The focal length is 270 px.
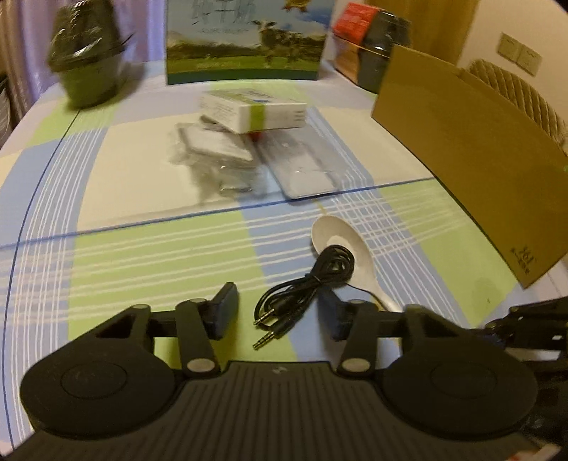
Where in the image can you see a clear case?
(302, 167)

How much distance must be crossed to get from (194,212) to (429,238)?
21.6cm

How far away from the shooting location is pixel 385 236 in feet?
0.73

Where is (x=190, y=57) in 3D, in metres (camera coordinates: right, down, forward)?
(-0.137, -0.261, 0.333)

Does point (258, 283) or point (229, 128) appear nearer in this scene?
point (258, 283)

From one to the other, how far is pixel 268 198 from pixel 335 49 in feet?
1.51

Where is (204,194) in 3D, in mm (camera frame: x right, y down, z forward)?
(-65, -27, 221)

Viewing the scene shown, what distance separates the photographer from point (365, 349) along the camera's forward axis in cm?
6.9

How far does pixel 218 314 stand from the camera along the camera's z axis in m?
0.11

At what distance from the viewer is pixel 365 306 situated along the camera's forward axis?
0.332ft

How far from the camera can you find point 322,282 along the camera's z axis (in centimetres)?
16.3

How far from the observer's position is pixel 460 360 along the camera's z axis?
0.174 ft

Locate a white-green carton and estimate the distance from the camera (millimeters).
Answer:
(256, 110), 206 millimeters

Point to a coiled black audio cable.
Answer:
(305, 287)

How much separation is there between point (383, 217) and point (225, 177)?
14.7 cm

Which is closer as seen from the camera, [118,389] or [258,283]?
[118,389]

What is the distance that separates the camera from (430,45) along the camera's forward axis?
2.002 ft

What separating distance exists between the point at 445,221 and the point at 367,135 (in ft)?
0.52

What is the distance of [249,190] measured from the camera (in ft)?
0.76

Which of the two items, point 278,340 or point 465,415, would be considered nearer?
point 465,415
